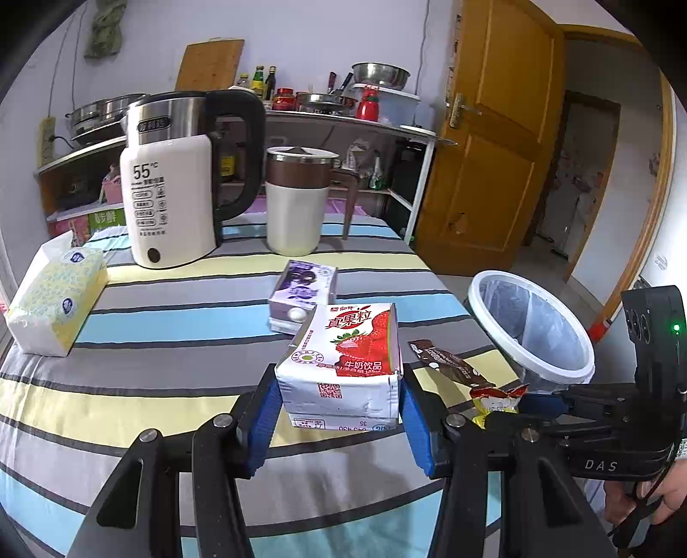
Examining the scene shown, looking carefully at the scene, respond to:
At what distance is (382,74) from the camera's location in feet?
2.698

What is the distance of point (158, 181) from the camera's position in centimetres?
22.1

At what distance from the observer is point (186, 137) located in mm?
220

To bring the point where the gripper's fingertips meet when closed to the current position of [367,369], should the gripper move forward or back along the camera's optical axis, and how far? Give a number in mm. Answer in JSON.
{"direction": "back", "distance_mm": 28}

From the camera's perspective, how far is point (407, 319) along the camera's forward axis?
0.274 metres

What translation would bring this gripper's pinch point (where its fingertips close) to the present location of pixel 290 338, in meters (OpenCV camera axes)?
(-0.044, -0.001, 0.099)

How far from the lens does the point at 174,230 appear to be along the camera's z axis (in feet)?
0.871

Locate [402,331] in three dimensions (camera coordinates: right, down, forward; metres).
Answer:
(0.063, 0.032, 0.258)

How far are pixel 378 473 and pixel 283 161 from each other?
1.020ft

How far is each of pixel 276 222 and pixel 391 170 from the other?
1161mm

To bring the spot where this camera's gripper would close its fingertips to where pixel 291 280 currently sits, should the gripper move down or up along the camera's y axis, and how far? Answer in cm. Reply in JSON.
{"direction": "up", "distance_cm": 5.3}

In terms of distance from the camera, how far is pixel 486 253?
4.613 feet

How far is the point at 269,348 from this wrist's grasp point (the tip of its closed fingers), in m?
0.105

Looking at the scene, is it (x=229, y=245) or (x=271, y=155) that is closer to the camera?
(x=271, y=155)

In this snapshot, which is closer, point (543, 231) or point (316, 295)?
point (316, 295)

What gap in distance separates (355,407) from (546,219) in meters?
3.506

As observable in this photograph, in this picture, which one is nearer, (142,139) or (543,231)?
(142,139)

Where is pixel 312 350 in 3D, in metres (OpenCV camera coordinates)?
(-0.012, 0.022, 0.115)

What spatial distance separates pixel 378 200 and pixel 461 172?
1.631ft

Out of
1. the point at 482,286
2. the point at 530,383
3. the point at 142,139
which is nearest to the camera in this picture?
the point at 142,139

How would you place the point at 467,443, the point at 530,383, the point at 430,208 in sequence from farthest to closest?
the point at 430,208, the point at 530,383, the point at 467,443

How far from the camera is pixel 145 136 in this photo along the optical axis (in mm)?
191

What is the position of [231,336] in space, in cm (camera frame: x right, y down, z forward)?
(-9.7, 3.2, 22.0)

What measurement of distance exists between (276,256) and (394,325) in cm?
25.3

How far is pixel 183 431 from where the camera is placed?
0.141m

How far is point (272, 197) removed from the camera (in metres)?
0.297

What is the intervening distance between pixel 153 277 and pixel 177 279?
38 millimetres
